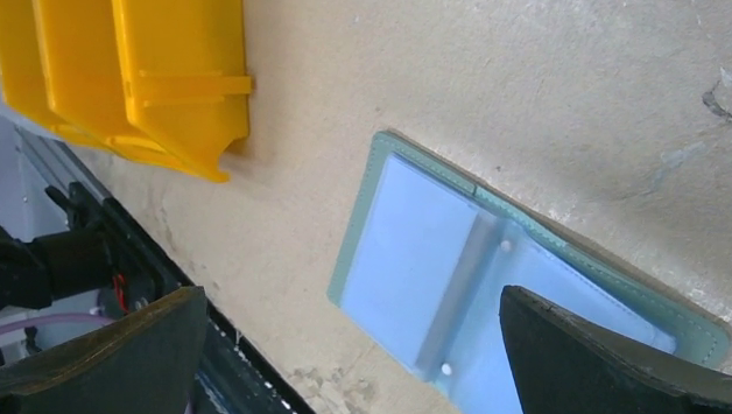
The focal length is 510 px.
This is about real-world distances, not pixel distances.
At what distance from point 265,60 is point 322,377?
19.7 centimetres

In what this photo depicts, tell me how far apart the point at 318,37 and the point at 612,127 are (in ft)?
0.50

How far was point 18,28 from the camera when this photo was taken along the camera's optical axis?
396mm

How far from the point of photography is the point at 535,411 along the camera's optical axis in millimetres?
118

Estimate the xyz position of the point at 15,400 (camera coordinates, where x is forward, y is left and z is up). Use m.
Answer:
(0.064, 0.046, -0.025)

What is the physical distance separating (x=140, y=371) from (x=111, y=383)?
0.041ft

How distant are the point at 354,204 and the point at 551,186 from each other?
0.350ft

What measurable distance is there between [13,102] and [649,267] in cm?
46.0

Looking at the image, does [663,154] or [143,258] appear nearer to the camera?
[663,154]

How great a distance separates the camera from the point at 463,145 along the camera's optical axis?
0.711 ft

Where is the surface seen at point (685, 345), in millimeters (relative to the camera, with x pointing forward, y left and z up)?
(167, -106, -46)

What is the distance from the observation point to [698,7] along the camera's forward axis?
0.15 meters

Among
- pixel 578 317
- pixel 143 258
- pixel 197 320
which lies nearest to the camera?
pixel 578 317

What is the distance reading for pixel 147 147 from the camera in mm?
324

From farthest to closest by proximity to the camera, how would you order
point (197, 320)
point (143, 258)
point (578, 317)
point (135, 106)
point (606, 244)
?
point (143, 258)
point (135, 106)
point (606, 244)
point (197, 320)
point (578, 317)

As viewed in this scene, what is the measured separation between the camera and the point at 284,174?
0.30 meters

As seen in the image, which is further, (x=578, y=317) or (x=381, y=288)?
(x=381, y=288)

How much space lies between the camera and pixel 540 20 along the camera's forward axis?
18.5 cm

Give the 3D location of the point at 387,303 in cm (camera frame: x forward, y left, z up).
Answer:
(25.2, -1.1, -4.8)

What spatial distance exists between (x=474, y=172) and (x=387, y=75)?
6.3cm

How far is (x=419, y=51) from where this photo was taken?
0.730 feet

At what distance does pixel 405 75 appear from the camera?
23.0 cm

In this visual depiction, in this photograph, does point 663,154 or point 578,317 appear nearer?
point 578,317
